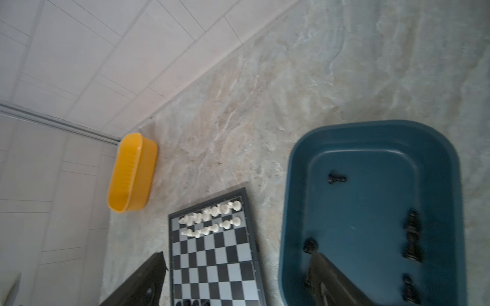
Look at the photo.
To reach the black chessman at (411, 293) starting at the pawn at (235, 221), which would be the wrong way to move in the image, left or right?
left

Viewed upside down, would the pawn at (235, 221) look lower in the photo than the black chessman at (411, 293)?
yes

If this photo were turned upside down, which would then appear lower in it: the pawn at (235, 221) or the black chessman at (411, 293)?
the pawn

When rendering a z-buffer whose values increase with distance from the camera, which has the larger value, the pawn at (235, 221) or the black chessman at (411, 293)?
the pawn

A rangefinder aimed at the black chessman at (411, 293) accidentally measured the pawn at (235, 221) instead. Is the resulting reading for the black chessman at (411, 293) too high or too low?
too high

